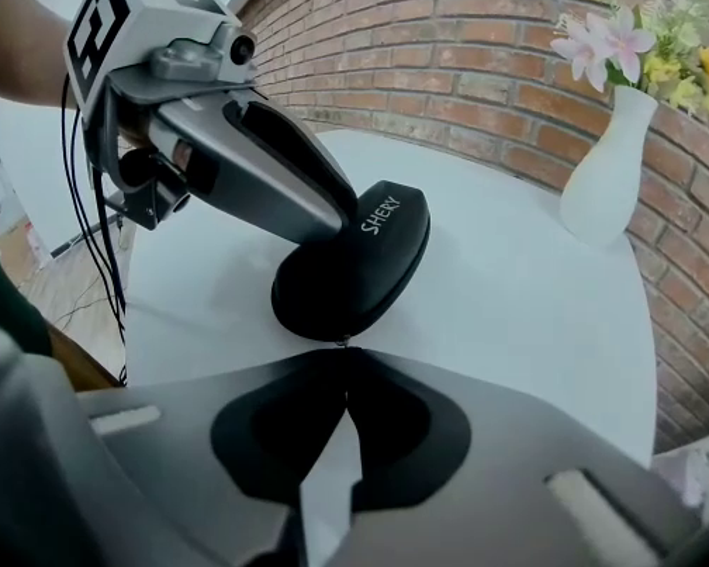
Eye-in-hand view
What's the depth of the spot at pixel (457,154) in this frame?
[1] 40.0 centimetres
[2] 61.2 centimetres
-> 1
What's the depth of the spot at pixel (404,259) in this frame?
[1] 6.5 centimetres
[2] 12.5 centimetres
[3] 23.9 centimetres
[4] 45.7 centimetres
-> 2
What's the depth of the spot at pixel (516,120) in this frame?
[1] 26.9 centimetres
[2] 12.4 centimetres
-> 1
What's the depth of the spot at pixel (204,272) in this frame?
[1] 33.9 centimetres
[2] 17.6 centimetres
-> 2
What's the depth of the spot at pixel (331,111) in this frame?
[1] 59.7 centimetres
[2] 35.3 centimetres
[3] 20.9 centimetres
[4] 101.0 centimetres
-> 1
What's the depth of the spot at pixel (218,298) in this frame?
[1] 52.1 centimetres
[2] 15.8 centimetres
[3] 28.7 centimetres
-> 2
